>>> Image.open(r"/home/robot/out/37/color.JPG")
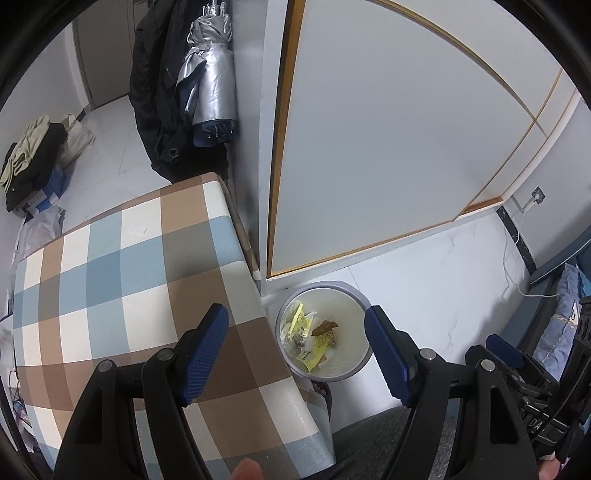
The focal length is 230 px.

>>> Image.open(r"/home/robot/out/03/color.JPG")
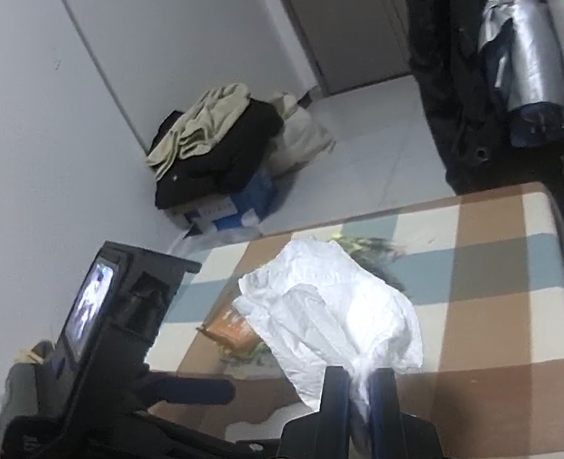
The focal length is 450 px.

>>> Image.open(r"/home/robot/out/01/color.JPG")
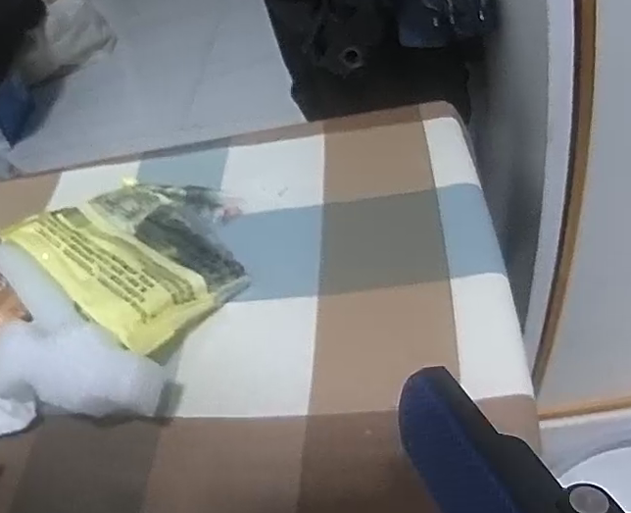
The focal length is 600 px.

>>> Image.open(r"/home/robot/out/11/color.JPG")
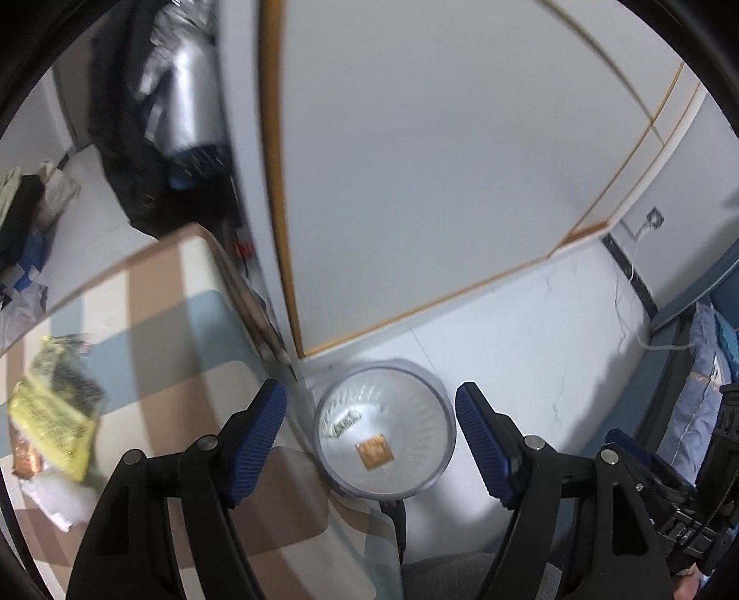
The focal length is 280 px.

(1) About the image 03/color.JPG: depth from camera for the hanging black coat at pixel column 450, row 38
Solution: 437 millimetres
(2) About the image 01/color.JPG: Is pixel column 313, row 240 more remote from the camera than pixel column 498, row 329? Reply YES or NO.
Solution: YES
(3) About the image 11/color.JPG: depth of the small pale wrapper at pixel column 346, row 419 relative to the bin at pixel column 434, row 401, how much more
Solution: 119 millimetres
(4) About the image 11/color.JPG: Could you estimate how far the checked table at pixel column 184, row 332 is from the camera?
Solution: 182 millimetres
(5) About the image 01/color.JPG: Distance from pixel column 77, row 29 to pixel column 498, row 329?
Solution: 1586 millimetres
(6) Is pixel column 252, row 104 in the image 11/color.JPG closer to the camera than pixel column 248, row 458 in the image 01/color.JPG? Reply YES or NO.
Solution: YES
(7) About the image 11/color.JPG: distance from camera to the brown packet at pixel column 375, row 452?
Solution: 520 millimetres
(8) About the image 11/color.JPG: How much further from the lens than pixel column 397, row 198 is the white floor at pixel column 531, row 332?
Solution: 500 millimetres
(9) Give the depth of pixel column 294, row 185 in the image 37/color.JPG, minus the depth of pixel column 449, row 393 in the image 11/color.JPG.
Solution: -346 millimetres
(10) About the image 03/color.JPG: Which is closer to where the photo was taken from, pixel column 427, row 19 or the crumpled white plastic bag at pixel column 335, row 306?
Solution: The crumpled white plastic bag at pixel column 335, row 306
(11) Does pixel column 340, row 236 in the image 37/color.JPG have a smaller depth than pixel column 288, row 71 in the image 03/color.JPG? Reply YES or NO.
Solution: YES
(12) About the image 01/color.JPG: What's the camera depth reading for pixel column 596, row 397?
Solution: 513 millimetres
